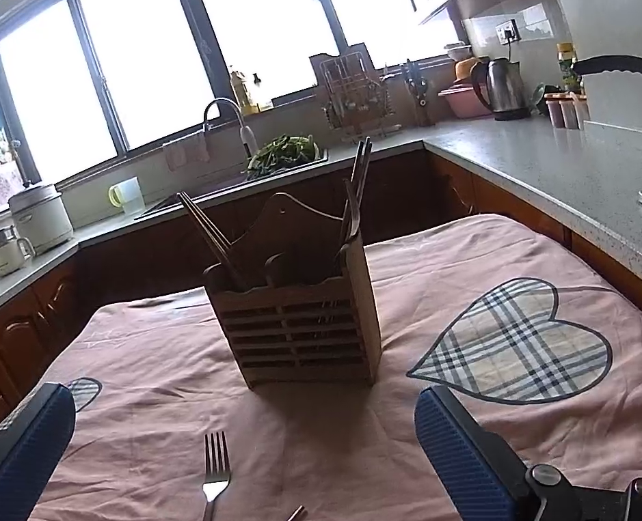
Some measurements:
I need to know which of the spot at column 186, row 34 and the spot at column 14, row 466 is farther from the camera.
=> The spot at column 186, row 34.
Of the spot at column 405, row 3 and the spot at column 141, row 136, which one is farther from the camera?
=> The spot at column 141, row 136.
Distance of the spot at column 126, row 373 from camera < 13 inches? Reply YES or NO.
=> NO.
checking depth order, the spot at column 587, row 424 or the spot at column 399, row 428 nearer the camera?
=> The spot at column 587, row 424.
